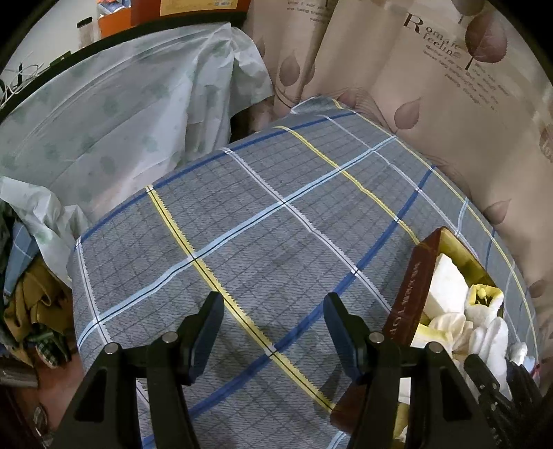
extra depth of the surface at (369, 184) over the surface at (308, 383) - 5 inches
